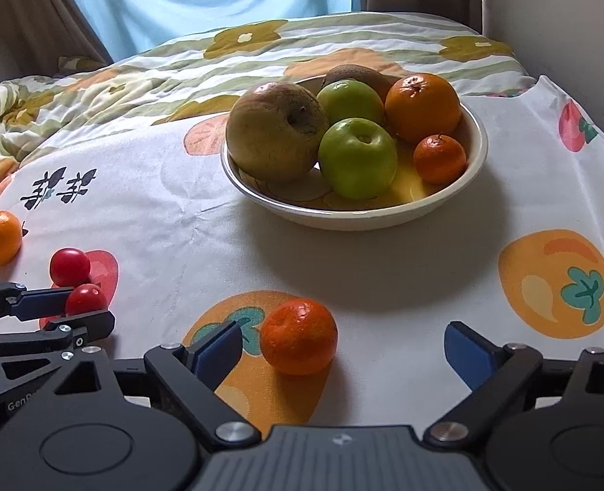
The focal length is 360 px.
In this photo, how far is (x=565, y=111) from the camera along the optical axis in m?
0.269

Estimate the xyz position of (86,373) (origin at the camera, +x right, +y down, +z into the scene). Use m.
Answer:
(-0.057, 0.033, 0.079)

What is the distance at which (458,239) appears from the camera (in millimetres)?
219

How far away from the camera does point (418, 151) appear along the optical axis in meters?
0.236

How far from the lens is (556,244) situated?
7.98 inches

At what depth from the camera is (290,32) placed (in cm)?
101.6

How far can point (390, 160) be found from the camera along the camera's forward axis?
0.713 feet

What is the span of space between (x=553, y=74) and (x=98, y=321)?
1.178m

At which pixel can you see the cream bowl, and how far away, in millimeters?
[475, 135], 240 millimeters

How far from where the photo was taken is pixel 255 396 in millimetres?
176

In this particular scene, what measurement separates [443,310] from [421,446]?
0.150 meters

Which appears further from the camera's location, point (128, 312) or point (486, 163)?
point (486, 163)

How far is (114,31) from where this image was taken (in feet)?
4.418

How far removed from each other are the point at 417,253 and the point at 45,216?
1.178 feet

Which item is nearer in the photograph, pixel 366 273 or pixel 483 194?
pixel 366 273

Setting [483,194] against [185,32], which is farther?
[185,32]

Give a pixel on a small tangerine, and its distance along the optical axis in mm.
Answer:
(299, 336), 163 mm

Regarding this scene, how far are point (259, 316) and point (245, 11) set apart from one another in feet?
5.153

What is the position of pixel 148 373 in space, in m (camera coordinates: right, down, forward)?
(-0.040, 0.032, 0.083)
